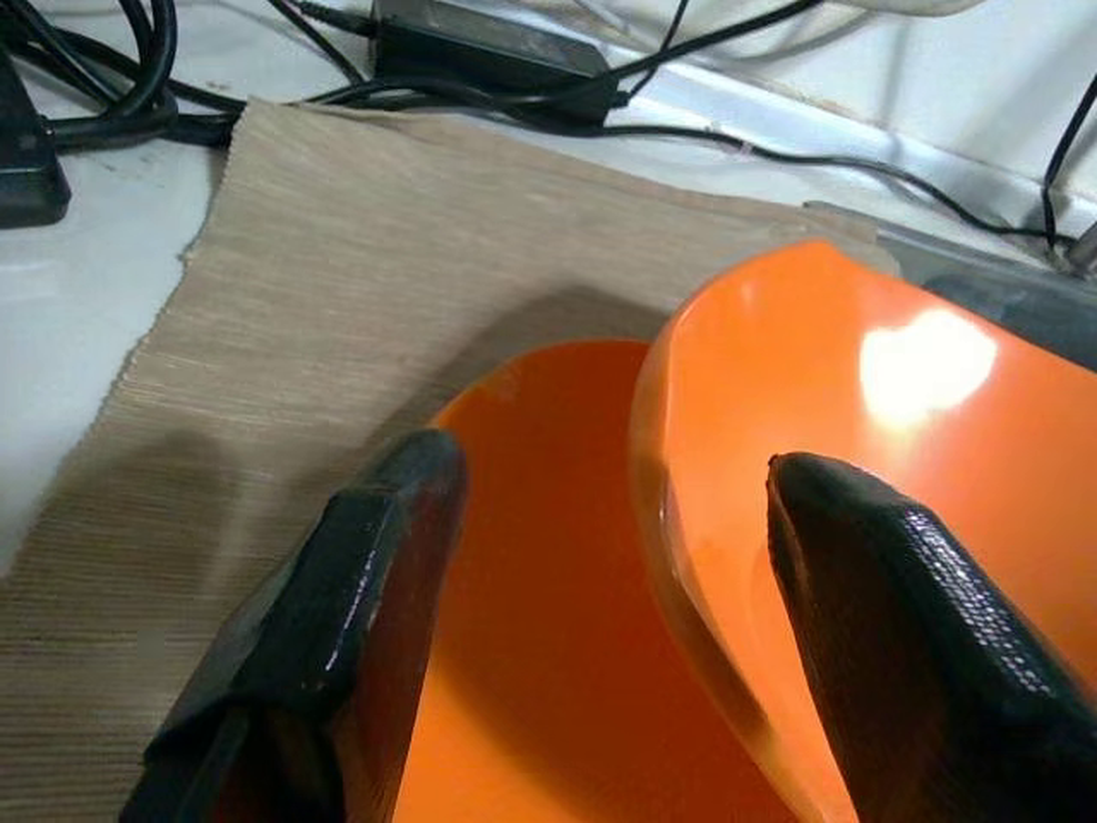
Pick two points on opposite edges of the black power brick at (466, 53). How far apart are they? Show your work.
Real size ≈ 13.1 cm
Endpoints: (374, 31), (616, 89)
Size in the image = sqrt((616 - 374)^2 + (89 - 31)^2) = 249 px
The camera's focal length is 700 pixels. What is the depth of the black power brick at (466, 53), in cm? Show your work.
Distance from the camera = focal length * real size / size in the image = 700 * 13.1 / 249 = 36.8 cm
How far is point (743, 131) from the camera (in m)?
0.458
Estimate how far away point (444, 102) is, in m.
0.347
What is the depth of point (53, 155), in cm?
20.2
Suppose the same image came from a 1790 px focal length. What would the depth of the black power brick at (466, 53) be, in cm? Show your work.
Distance from the camera = focal length * real size / size in the image = 1790 * 13.1 / 249 = 94.2 cm
